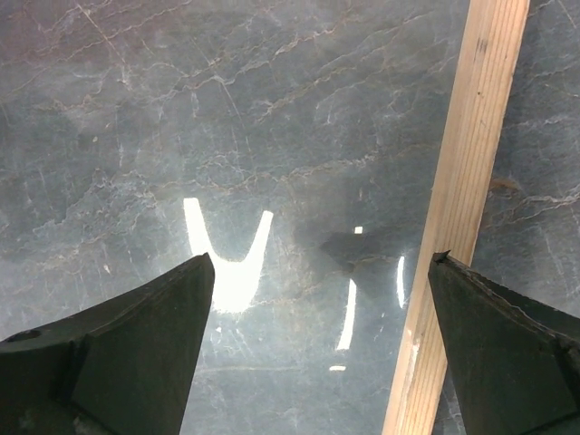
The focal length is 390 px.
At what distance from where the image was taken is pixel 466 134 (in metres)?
0.140

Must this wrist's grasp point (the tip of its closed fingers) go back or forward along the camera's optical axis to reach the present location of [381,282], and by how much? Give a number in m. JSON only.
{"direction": "forward", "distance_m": 0.029}

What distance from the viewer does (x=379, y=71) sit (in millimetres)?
169

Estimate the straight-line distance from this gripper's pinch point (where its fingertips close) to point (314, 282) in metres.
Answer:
0.044

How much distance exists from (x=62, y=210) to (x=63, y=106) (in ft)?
0.202

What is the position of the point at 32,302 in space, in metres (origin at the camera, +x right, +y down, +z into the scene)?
(-0.165, 0.055, 0.266)

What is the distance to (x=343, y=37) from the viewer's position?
174mm

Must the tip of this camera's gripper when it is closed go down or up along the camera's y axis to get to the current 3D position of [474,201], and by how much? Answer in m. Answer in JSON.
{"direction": "up", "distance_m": 0.023}

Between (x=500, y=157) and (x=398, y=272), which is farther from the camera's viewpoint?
(x=398, y=272)

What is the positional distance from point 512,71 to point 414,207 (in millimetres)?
65

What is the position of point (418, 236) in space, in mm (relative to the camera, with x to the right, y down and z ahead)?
(57, 8, 170)

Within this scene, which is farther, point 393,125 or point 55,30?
point 55,30

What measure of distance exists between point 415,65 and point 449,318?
0.348ft

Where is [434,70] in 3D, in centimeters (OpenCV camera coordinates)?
(6.1, -6.2, 16.1)

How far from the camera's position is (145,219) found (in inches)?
8.87

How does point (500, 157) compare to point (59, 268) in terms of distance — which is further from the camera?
point (59, 268)

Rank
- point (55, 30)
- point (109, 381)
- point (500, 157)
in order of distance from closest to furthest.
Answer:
point (109, 381) → point (500, 157) → point (55, 30)

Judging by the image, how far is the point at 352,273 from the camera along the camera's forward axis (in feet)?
0.601

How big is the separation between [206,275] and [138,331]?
0.163 feet

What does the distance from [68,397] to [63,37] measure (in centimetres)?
23.0

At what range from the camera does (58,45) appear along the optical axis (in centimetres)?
23.6

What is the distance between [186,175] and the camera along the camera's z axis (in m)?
0.212

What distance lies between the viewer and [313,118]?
0.599ft

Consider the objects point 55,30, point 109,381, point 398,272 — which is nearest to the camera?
point 109,381

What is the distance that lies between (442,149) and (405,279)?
0.060 m

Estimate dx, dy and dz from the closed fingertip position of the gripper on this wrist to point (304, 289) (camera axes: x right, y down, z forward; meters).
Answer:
(-0.004, 0.018, 0.044)

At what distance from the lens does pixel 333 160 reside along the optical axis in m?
0.181
